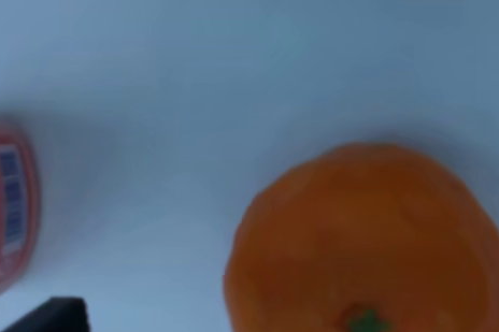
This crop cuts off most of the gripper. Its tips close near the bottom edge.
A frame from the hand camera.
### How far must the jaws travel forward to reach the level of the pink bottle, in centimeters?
Counting only the direction the gripper points, the pink bottle is ahead of the jaw tips by 6.7 cm.

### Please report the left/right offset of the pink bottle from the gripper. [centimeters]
Relative to the jaws, the side-to-side position of the pink bottle is 9.2 cm to the left.

